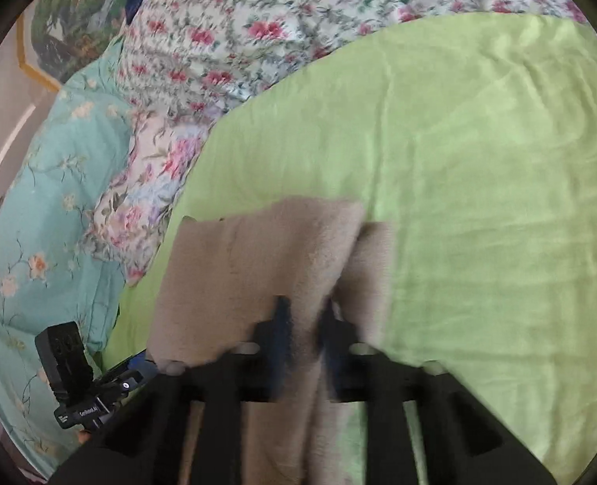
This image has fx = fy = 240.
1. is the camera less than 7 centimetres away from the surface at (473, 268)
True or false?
False.
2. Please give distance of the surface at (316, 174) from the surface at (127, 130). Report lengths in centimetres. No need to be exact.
Around 61 centimetres.
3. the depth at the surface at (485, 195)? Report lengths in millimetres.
Around 122 millimetres.
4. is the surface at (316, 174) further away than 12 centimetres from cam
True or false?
True.
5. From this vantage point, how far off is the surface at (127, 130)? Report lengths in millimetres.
Around 487 millimetres.
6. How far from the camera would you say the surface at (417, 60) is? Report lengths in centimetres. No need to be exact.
Around 17 centimetres.
